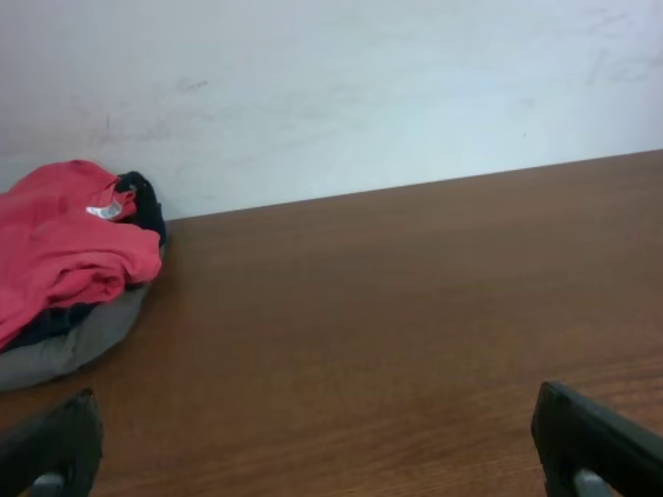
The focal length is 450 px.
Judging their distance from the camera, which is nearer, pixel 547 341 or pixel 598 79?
pixel 547 341

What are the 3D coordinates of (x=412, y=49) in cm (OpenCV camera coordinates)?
(10.2, -25.3, 56.9)

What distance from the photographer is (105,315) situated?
1.233ft

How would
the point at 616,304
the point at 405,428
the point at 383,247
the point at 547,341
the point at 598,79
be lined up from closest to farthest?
the point at 405,428 < the point at 547,341 < the point at 616,304 < the point at 383,247 < the point at 598,79

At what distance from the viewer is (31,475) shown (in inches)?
2.82

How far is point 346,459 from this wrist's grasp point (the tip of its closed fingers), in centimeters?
20.6

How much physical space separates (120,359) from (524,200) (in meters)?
0.50

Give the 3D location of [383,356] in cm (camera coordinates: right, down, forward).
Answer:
(4.0, 8.5, 35.2)

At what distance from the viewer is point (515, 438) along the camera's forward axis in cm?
28.2

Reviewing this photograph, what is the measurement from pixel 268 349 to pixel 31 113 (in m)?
0.42

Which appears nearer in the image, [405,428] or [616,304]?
[405,428]

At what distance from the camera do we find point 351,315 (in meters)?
0.40

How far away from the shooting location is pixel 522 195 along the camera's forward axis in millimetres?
594

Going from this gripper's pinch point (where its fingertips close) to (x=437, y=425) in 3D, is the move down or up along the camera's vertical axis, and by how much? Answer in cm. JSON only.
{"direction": "down", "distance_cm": 8.2}

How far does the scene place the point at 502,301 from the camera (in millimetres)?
404

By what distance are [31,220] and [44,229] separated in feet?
0.17

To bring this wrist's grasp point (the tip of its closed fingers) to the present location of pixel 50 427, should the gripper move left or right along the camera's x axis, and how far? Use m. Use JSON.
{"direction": "left", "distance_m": 0.046}

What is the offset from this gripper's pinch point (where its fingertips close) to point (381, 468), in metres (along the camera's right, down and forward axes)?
(0.033, 0.099, 0.175)

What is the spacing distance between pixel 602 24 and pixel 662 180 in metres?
0.22

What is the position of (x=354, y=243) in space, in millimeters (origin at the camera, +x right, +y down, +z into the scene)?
(26, -6, 515)

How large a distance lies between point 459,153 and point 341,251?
0.872ft

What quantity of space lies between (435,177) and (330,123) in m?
0.18

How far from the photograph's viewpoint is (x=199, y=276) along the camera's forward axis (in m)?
0.48

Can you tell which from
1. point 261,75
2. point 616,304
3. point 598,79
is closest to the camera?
point 616,304

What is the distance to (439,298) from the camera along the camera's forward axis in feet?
1.36

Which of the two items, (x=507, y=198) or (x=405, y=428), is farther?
(x=507, y=198)

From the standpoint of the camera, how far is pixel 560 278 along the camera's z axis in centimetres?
42.7
